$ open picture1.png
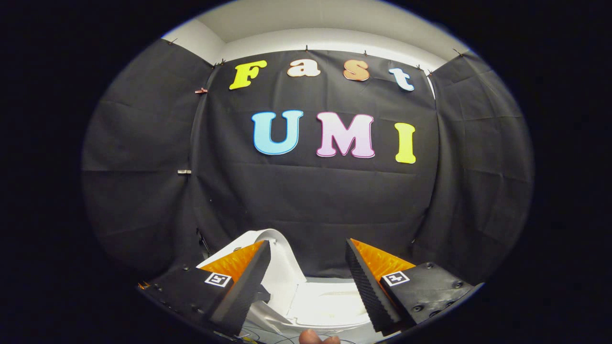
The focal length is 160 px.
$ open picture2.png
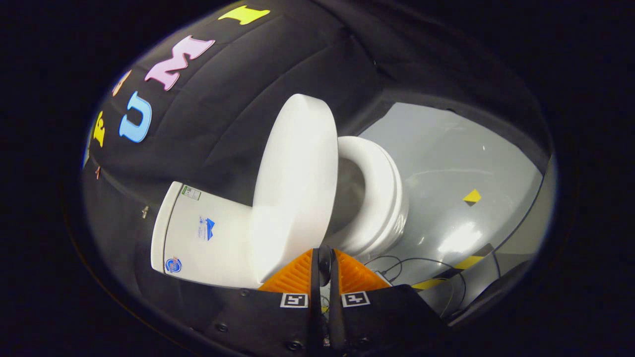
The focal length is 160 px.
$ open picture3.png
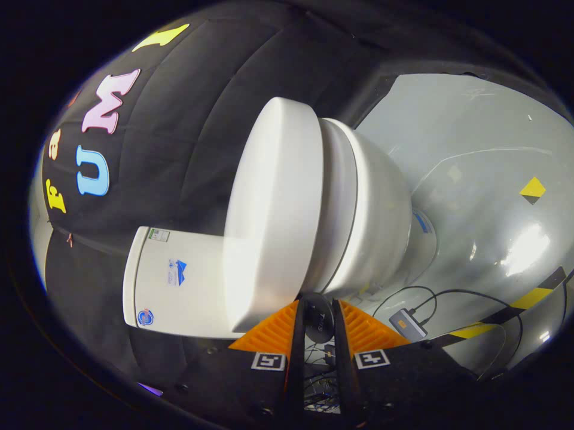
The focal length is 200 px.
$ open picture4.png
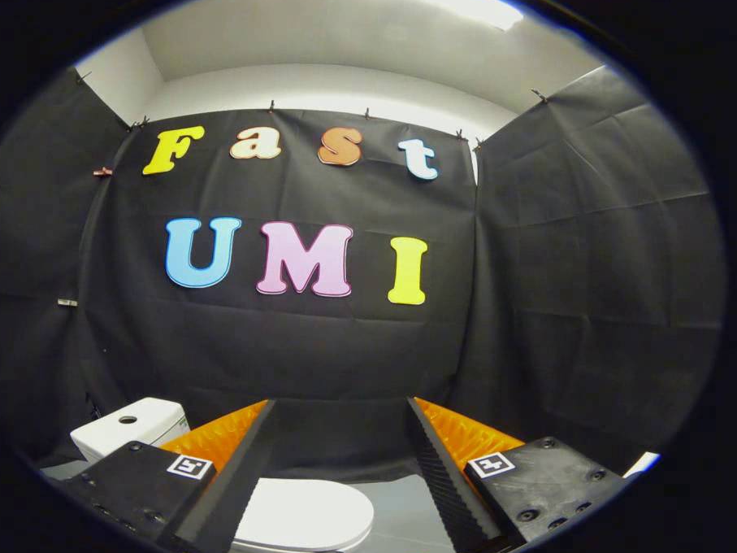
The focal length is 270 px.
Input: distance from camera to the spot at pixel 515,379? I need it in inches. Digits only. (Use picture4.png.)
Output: 32.4
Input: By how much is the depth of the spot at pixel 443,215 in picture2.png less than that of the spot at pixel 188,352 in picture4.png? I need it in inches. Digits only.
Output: 14.3
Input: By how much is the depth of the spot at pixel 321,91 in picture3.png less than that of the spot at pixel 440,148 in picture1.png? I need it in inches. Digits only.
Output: 8.1
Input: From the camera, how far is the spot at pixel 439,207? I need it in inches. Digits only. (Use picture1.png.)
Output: 32.3
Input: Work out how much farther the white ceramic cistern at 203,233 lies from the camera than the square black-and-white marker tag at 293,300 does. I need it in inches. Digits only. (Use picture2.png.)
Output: 11.4
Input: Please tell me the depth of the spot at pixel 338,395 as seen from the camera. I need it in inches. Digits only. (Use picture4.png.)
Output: 36.5
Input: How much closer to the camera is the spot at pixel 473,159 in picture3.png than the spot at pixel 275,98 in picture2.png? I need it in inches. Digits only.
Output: 13.6
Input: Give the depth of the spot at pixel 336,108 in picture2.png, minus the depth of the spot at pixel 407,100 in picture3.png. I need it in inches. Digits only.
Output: 11.5
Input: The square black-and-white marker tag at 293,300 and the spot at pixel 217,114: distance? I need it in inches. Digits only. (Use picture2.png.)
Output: 32.6
